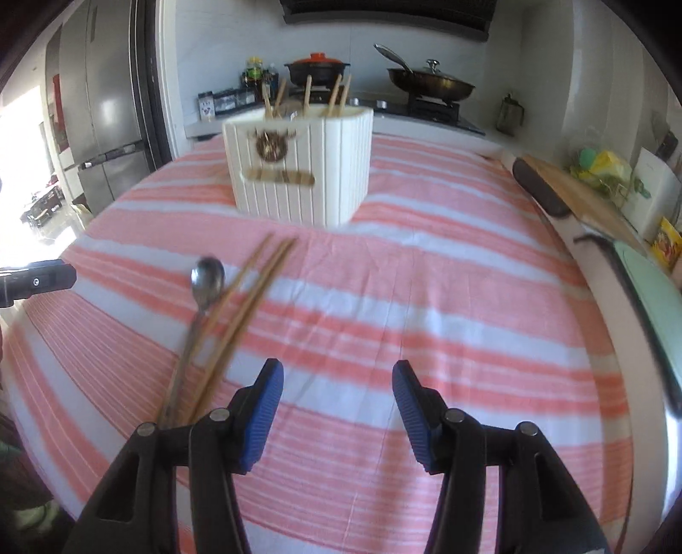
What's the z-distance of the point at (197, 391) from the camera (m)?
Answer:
0.159 metres
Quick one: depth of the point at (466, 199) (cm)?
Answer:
35.8 centimetres
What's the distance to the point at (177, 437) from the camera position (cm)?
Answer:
6.5 centimetres
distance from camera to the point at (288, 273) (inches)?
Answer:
9.5 inches
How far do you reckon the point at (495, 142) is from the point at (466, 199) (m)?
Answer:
0.424 metres
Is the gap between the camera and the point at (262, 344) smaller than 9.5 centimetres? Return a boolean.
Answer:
False
